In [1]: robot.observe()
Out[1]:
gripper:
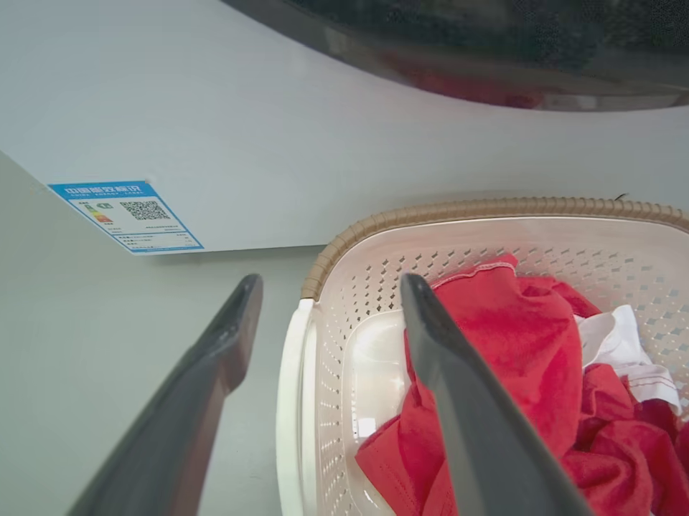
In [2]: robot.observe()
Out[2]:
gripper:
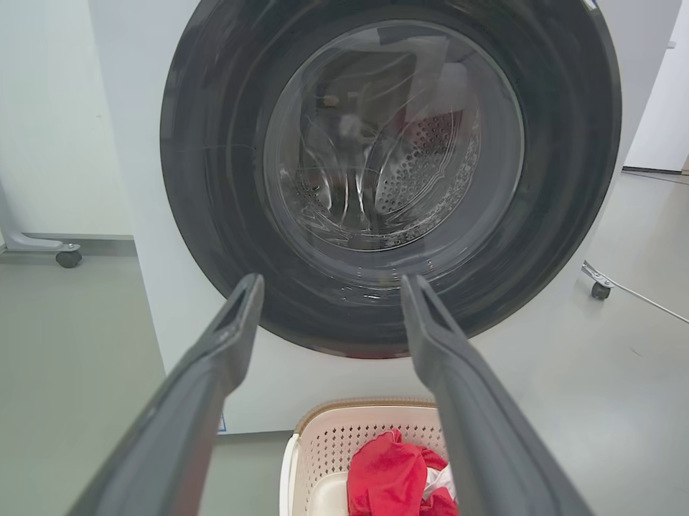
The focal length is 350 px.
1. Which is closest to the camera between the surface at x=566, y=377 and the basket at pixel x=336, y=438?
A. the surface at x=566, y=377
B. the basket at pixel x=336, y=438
B.
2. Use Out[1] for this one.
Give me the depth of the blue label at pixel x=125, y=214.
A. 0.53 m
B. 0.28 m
B.
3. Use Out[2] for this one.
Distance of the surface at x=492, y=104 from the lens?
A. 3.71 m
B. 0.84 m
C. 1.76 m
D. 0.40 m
D.
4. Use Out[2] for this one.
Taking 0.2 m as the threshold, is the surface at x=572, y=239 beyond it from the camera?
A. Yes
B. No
A.
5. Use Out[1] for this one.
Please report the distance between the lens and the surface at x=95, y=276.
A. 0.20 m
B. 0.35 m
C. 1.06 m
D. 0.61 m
B.
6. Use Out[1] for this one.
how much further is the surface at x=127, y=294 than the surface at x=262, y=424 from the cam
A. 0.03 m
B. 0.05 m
B.
